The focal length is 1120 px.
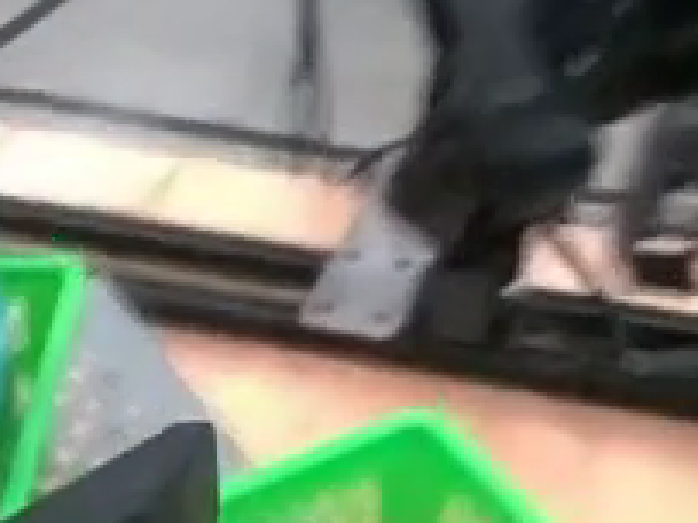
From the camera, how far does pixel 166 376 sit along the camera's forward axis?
0.351 meters

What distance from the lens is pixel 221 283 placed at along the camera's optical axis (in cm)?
63.4

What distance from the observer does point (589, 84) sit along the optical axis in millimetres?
449

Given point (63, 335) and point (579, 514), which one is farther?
point (579, 514)

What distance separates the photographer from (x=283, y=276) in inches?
25.25

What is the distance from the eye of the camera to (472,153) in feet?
1.676

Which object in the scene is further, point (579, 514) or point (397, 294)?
point (397, 294)

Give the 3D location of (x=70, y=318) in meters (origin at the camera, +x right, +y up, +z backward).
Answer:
(-0.068, -0.014, -0.280)

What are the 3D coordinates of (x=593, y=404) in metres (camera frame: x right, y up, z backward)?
(0.127, -0.074, -0.567)

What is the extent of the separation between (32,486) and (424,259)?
408mm

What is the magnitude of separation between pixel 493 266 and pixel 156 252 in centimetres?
20.8

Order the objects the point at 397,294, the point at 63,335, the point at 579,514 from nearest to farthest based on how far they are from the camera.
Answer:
1. the point at 63,335
2. the point at 579,514
3. the point at 397,294

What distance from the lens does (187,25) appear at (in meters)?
3.116

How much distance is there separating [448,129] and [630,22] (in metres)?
0.123

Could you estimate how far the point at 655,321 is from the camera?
1.931 ft

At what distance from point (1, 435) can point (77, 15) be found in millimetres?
3026

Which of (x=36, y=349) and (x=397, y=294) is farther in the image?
(x=397, y=294)

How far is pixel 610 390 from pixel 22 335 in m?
0.354

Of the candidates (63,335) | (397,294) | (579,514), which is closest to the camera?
(63,335)

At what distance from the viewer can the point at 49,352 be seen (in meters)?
0.271

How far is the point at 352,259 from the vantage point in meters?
0.633

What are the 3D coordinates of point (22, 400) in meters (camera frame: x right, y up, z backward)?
(-0.078, -0.034, -0.277)

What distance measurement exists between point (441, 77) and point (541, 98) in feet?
0.174
